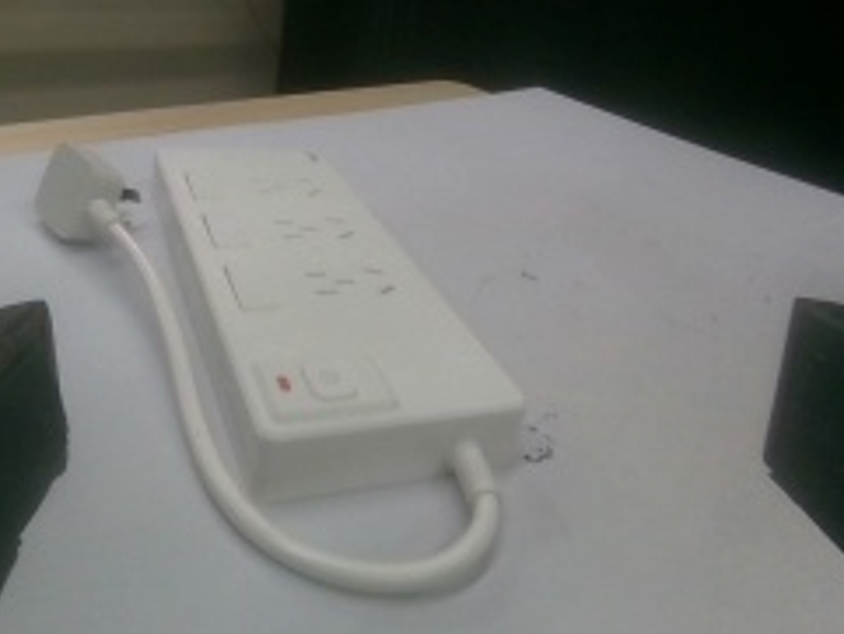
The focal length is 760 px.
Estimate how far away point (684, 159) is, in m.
0.563
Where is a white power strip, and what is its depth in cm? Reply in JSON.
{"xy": [358, 376], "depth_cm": 23.1}
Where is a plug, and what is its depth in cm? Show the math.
Pixel: (85, 183)
Opposite edges: (50, 230), (106, 162)
Span in the image = sqrt((106 - 50)^2 + (230 - 162)^2) = 88 px
True span ≈ 3.8 cm
Depth = focal length * true span / span in the image = 760 * 3.8 / 88 = 32.8 cm
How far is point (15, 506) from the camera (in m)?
0.074
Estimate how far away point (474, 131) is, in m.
0.550
